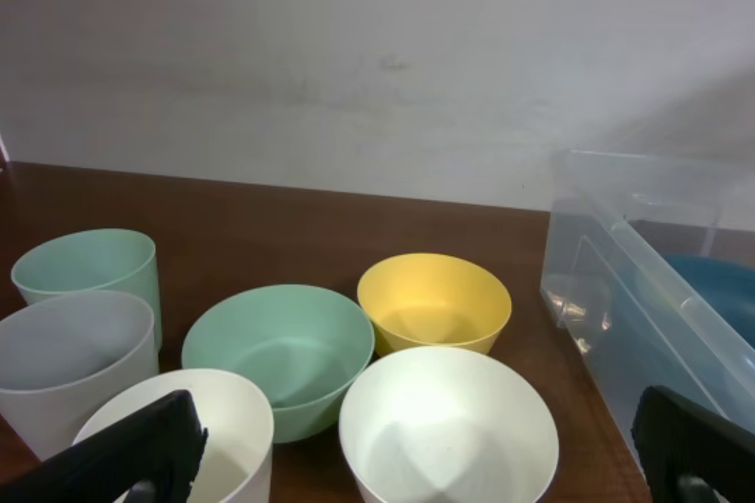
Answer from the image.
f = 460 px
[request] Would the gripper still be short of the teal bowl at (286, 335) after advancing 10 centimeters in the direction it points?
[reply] yes
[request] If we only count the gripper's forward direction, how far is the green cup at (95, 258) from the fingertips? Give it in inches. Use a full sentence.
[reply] The along-axis distance from the fingertips to the green cup at (95, 258) works out to 8.1 inches.
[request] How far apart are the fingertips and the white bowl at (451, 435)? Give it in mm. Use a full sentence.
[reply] The gap from the gripper tips to the white bowl at (451, 435) is around 212 millimeters.
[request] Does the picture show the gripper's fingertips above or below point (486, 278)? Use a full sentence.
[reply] The gripper's fingertips appear below point (486, 278) in the picture.
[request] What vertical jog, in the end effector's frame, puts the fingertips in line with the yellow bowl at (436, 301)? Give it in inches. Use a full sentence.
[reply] In the gripper's own frame, the vertical correction needed to align with the yellow bowl at (436, 301) is 5.8 inches down.
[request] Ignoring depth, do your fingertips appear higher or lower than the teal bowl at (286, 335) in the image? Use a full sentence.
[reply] The fingertips are lower in the image.
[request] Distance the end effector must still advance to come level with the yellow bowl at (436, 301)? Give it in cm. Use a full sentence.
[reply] Depth-wise, along the approach, the yellow bowl at (436, 301) lies in front of the fingers by 27.7 centimeters.
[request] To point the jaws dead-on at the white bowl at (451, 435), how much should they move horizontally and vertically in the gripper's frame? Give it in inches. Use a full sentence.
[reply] In the tool frame, pointing the fingers straight at the white bowl at (451, 435) calls for a shift of 0.7 inches right and 6.3 inches down.
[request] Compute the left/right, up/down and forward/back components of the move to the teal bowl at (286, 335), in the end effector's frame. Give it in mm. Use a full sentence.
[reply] Measured from the fingertips in the gripper's frame, the teal bowl at (286, 335) lies 105 millimeters left, 139 millimeters down and 214 millimeters forward.
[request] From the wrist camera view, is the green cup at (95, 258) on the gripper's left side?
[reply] yes
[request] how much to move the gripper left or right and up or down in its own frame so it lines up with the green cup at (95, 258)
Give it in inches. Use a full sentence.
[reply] The in-plane displacement from the gripper axis to the green cup at (95, 258) amounts to 8.9 inches left and 2.7 inches down.
